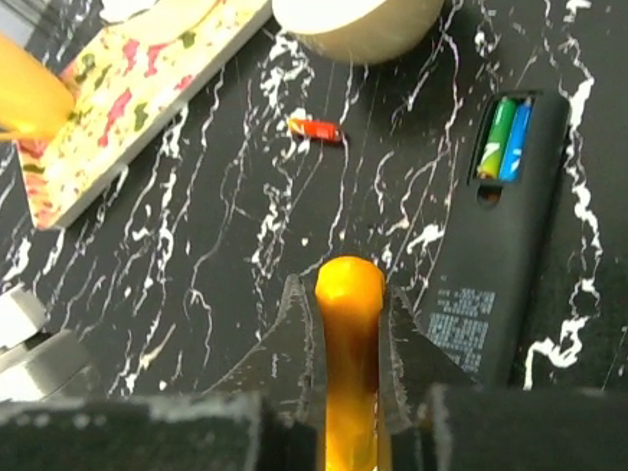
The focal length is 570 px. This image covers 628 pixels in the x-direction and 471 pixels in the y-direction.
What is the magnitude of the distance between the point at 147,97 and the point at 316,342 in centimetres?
46.7

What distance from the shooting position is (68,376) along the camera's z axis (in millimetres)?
188

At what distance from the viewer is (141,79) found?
1.783ft

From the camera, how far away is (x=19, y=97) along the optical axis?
0.558 metres

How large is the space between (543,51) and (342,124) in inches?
5.17

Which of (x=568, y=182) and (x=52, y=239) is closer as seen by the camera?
(x=568, y=182)

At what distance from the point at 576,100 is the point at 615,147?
37 mm

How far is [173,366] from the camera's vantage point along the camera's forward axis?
361mm

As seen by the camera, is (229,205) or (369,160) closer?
(369,160)

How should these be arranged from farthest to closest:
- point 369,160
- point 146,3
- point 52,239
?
point 146,3 → point 52,239 → point 369,160

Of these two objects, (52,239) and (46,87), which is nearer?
(52,239)

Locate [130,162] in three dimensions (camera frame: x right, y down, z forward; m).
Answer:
(-0.156, -0.063, 0.497)

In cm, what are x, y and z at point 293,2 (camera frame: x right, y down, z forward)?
(-1.3, -15.0, 36.3)

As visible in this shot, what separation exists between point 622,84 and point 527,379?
6.04 inches

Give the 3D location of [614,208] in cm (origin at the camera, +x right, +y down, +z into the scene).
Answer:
(13.5, -1.2, 24.2)

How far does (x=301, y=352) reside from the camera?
0.323ft

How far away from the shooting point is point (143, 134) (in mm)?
486

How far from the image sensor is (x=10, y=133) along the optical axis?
0.563 m

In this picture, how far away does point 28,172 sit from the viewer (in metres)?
0.570

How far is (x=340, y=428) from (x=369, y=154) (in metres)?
0.229

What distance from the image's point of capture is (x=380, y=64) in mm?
372

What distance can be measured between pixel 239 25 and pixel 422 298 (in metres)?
0.306

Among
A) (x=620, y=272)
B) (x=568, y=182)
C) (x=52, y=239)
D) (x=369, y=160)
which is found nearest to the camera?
(x=620, y=272)
